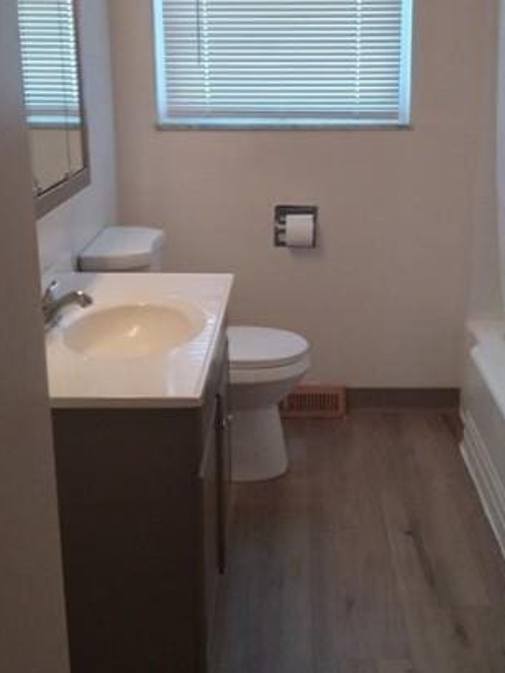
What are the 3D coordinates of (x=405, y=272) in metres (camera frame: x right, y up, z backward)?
(0.65, 0.27, -3.47)

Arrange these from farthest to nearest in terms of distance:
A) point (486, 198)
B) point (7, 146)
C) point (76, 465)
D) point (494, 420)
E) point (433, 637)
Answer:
1. point (486, 198)
2. point (494, 420)
3. point (433, 637)
4. point (76, 465)
5. point (7, 146)

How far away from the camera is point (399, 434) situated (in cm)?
343

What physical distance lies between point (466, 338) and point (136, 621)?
6.64 feet

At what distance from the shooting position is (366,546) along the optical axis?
2.66m

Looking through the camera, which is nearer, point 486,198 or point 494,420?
point 494,420

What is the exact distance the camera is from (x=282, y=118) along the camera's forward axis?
132 inches

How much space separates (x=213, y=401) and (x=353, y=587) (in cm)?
82

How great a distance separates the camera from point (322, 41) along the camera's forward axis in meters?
3.26

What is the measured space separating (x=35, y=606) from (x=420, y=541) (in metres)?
1.85

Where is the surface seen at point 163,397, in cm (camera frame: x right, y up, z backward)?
(-18, -12, -167)

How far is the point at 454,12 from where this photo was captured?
3.12 m

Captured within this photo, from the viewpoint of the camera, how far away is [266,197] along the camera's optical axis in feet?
11.2

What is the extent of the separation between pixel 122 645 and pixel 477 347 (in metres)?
1.84

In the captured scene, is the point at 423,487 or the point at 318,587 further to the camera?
the point at 423,487

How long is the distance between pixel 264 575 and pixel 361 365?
132 centimetres

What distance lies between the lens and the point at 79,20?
8.93 ft

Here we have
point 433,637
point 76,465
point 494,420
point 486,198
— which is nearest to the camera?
point 76,465

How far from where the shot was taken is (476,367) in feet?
10.1

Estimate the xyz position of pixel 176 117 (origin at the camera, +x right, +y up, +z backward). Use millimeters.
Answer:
(-313, 907, -3369)

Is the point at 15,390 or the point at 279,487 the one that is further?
the point at 279,487

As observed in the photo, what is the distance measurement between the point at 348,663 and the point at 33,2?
1.97 meters

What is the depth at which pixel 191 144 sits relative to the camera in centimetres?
335
